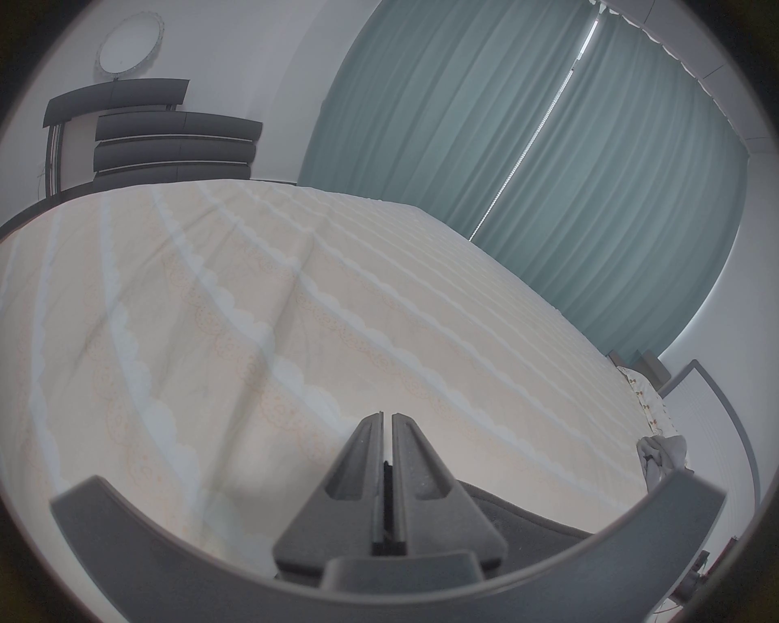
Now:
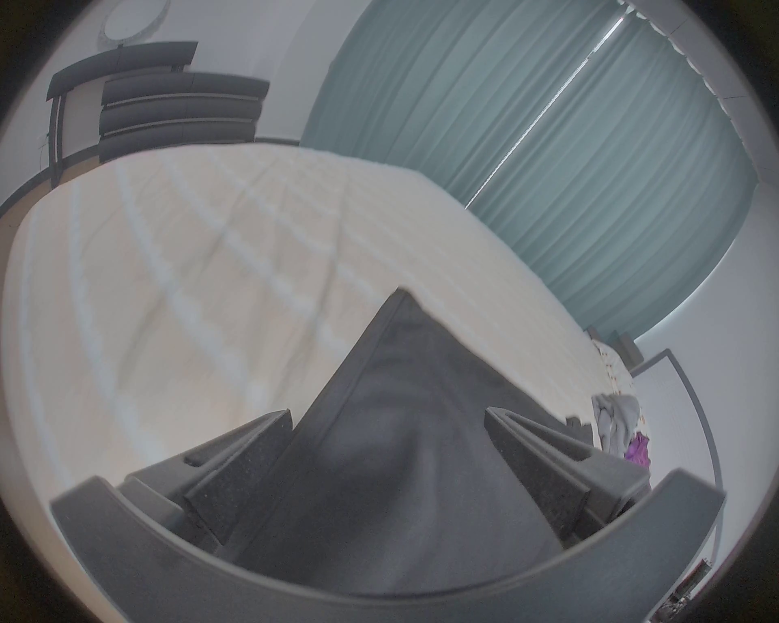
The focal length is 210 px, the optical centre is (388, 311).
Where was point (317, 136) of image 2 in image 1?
[313, 177]
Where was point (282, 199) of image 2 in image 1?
[218, 248]
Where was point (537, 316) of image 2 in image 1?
[572, 362]
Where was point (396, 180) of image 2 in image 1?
[392, 214]
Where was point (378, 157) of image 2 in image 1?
[374, 194]
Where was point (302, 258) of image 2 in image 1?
[211, 358]
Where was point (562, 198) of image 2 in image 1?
[569, 217]
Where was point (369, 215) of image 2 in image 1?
[351, 260]
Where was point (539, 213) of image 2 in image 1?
[547, 237]
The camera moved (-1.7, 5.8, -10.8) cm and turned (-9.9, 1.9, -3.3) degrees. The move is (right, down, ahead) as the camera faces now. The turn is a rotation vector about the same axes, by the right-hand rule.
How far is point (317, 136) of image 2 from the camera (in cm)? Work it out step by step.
Match in image 1: (313, 177)
Lens distortion: too large to triangulate
Depth ≈ 148.4 cm
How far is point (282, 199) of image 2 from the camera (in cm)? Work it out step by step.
Match in image 1: (218, 248)
Lens distortion: too large to triangulate
Depth ≈ 25.2 cm
